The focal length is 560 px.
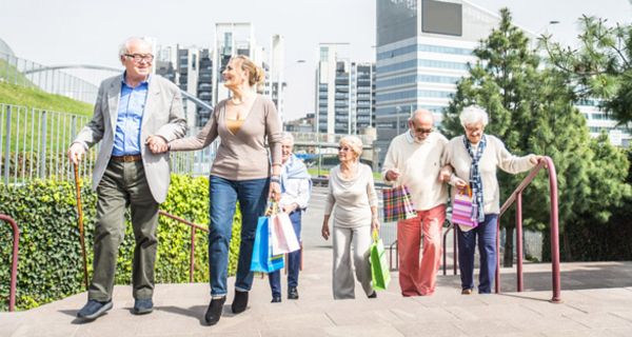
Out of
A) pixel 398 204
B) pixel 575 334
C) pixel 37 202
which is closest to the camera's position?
pixel 575 334

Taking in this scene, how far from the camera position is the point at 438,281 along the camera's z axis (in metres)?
8.47

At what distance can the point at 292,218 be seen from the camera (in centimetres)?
527

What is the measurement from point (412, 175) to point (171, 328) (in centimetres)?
226

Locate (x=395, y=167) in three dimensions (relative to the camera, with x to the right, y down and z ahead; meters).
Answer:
(0.65, 0.00, 4.57)

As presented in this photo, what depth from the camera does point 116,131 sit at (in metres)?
3.38

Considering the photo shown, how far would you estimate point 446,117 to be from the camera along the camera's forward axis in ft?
42.1

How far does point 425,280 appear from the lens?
15.0ft

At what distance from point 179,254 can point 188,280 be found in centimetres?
46

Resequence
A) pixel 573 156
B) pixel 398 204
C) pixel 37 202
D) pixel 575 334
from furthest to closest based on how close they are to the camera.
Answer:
pixel 573 156, pixel 37 202, pixel 398 204, pixel 575 334

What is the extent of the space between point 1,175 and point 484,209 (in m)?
5.17

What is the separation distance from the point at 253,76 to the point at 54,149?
492 centimetres

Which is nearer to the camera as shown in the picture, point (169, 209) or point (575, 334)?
point (575, 334)

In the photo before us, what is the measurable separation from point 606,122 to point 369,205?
508 centimetres

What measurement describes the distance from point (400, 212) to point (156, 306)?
6.46ft

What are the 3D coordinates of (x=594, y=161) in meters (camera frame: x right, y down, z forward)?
(5.87, -0.14, 11.72)

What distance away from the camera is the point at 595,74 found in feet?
24.7

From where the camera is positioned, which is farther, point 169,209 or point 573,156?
point 573,156

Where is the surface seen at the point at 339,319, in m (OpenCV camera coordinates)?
(0.14, 0.89, 3.27)

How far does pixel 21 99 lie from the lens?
17188 mm

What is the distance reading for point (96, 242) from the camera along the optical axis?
11.0ft

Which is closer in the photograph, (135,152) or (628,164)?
(135,152)

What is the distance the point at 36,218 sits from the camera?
5.82 m
